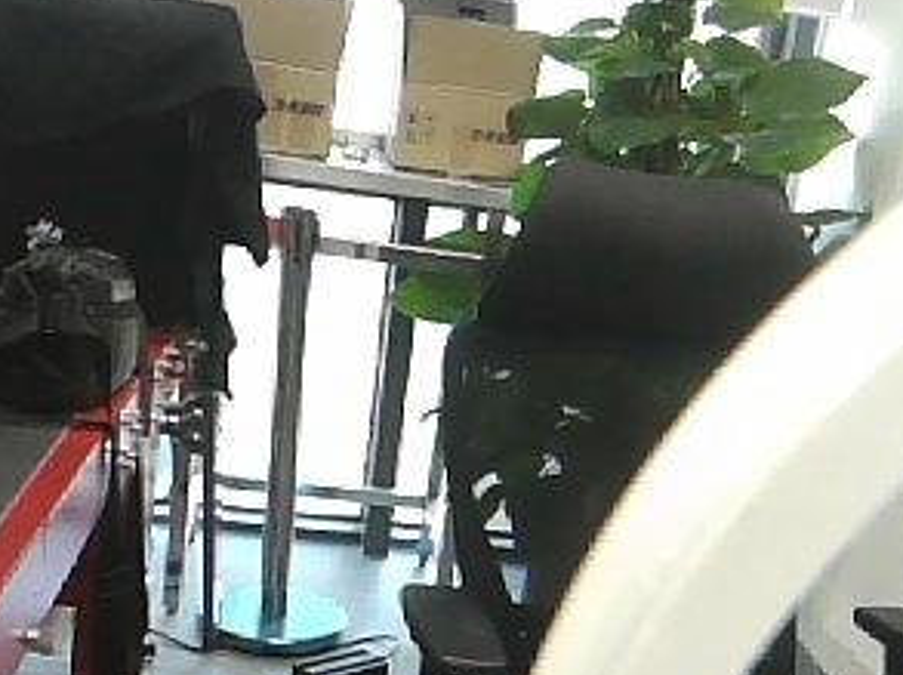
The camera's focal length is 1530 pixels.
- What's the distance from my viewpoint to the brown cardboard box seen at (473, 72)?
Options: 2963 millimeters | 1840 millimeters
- 2963 millimeters
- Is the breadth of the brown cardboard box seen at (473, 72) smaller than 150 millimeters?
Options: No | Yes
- No
